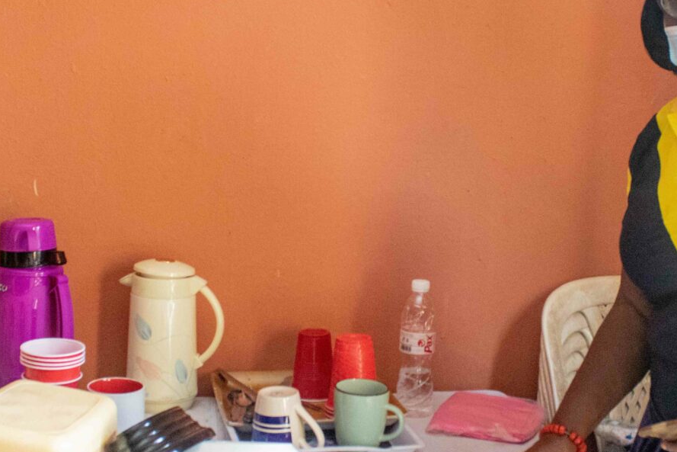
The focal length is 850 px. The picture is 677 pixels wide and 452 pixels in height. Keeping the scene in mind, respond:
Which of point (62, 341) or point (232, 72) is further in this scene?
point (232, 72)

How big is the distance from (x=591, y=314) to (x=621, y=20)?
0.68 meters

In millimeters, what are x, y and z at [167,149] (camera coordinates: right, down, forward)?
(-334, -149, 1710)

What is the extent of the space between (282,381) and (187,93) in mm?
599

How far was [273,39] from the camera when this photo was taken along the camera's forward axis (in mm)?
1737

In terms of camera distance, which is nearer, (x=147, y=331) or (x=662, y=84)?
(x=147, y=331)

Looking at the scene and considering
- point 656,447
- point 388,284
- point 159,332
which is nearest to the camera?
point 656,447

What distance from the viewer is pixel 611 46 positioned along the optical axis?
1926mm

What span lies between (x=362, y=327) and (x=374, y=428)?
1.60ft

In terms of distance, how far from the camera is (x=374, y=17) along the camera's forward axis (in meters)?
1.78

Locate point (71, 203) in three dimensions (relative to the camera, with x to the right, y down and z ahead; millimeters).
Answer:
(-510, -43, 1683)

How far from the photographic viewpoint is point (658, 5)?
1.33 metres

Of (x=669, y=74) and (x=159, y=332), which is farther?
(x=669, y=74)

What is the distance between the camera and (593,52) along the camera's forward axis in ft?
6.29

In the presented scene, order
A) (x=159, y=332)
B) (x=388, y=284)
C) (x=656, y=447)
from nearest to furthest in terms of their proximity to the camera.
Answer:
(x=656, y=447) < (x=159, y=332) < (x=388, y=284)

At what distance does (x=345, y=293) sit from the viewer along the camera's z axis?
71.8 inches

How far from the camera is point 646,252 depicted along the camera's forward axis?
1290mm

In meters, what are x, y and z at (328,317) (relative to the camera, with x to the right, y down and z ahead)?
(-0.02, 0.20, 1.82)

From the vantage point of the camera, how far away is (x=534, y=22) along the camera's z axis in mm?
1871

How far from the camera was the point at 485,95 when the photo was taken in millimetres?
1855

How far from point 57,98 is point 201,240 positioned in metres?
0.38

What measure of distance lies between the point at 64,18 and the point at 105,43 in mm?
84

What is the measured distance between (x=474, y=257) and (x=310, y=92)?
514mm
